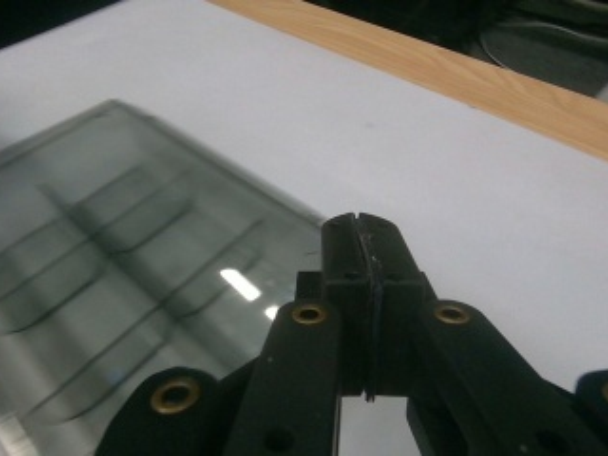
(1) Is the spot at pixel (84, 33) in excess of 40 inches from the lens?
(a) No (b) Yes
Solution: (a)
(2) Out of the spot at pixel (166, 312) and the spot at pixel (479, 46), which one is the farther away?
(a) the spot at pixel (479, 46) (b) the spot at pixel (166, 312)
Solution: (a)
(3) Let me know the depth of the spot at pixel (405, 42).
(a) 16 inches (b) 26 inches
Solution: (a)
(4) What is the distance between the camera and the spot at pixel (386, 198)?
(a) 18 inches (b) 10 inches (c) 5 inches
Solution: (b)
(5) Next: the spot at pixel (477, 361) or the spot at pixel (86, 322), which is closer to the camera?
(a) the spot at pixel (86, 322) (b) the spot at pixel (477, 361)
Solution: (b)
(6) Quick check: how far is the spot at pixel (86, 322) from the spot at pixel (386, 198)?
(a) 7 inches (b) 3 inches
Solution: (a)
